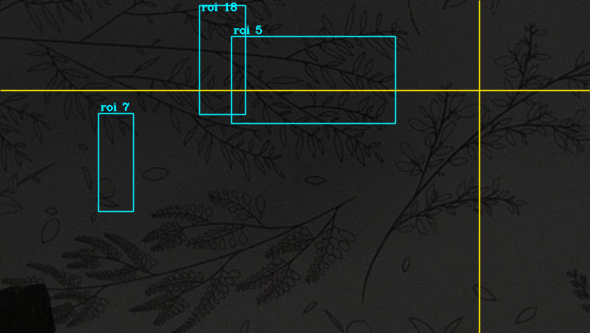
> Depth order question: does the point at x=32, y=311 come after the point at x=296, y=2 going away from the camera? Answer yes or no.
No
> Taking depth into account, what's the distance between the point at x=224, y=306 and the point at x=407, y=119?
Between the point at x=224, y=306 and the point at x=407, y=119, the distance is 7.6 centimetres.
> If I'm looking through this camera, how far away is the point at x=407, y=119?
From the look of it, the point at x=407, y=119 is 15.7 centimetres from the camera.
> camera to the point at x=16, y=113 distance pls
The depth at the point at x=16, y=113 is 17.9 centimetres.
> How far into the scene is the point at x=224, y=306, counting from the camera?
The point at x=224, y=306 has a depth from the camera of 17.7 centimetres.
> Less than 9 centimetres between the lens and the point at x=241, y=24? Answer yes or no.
No
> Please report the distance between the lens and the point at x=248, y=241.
Relative to the camera, the point at x=248, y=241 sits at a depth of 17.2 centimetres.
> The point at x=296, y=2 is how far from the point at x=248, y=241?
The distance from the point at x=248, y=241 to the point at x=296, y=2 is 6.9 centimetres.
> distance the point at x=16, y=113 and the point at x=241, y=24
The straight-line distance between the point at x=16, y=113 and the point at x=241, y=24 is 7.5 centimetres.
